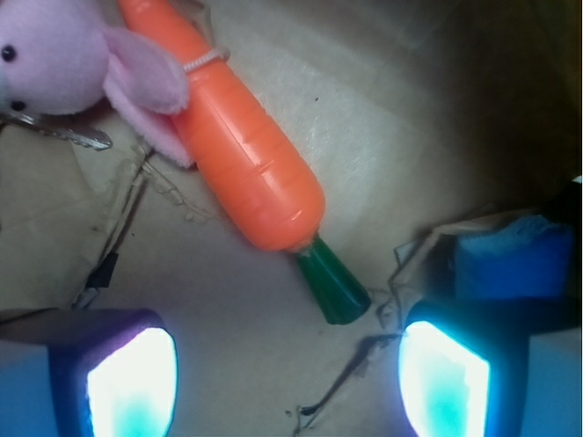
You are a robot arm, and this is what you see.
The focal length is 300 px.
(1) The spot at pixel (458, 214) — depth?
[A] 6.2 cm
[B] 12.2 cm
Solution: [B] 12.2 cm
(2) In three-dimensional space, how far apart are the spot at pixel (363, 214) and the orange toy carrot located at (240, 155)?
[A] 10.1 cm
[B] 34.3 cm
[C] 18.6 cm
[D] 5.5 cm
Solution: [D] 5.5 cm
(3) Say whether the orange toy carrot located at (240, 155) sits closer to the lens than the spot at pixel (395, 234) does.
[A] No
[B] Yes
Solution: [B] Yes
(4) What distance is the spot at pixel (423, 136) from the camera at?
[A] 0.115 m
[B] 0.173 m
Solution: [A] 0.115 m
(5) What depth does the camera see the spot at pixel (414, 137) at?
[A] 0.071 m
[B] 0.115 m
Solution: [B] 0.115 m
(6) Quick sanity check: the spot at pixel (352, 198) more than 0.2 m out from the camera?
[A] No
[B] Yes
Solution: [A] No
